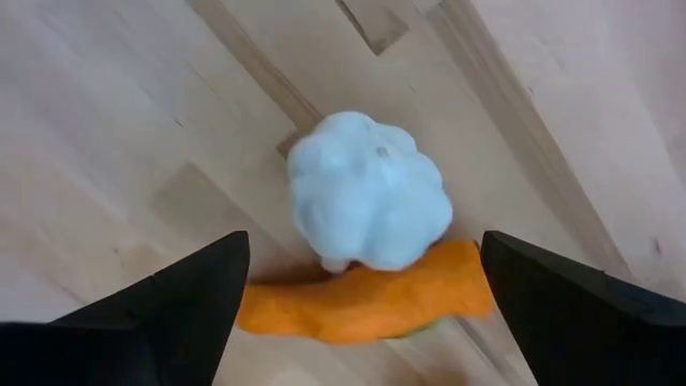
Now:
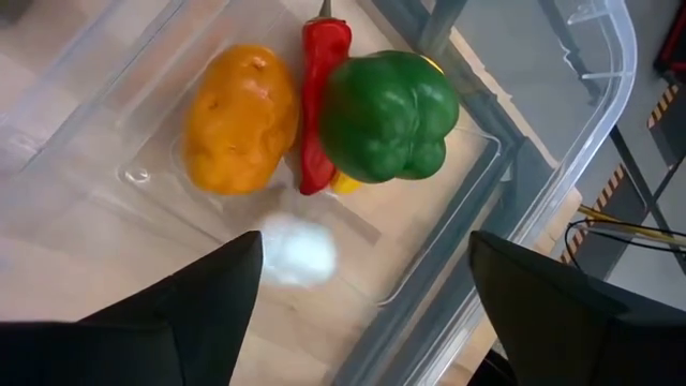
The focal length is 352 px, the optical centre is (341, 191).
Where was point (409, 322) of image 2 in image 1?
out of view
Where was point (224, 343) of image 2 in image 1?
on the gripper
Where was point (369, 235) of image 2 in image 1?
out of view
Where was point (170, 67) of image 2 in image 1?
out of view
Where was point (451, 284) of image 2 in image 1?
out of view
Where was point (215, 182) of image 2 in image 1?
out of view
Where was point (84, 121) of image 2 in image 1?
out of view
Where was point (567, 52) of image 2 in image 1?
out of view
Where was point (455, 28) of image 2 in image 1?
out of view
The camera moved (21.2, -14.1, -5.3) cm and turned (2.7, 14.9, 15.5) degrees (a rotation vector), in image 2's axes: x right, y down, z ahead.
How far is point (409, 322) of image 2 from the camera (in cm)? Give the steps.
Same point in image 1: out of view, so can't triangulate
Depth ≈ 34.1 cm
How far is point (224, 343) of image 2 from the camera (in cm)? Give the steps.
Same point in image 1: it moves with the camera, so can't triangulate
Depth ≈ 8.0 cm
